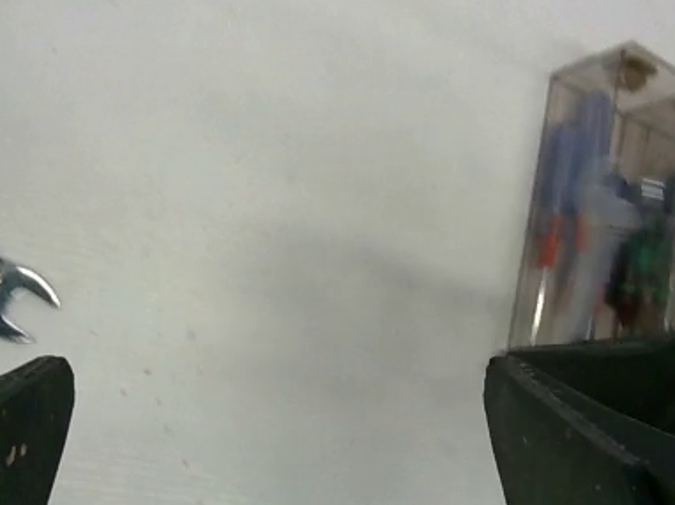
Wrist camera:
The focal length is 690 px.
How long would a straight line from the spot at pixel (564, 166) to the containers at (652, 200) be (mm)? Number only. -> 94
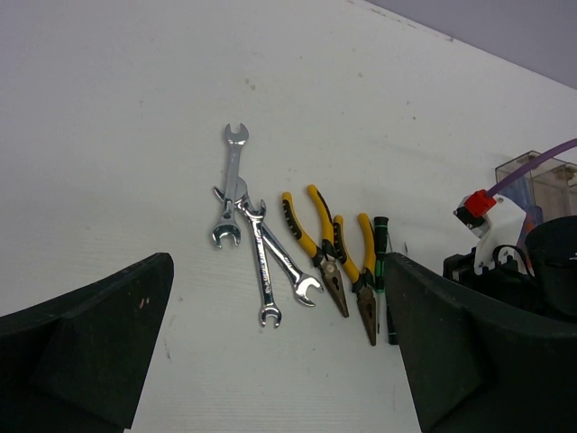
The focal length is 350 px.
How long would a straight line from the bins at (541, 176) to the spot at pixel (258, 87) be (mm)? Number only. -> 490
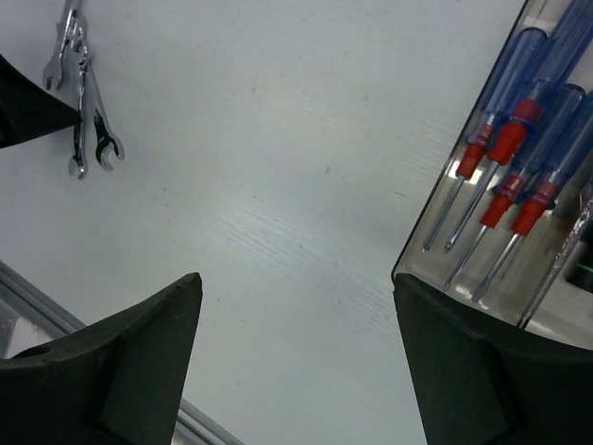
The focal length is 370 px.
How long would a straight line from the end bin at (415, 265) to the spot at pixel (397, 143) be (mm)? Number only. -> 95
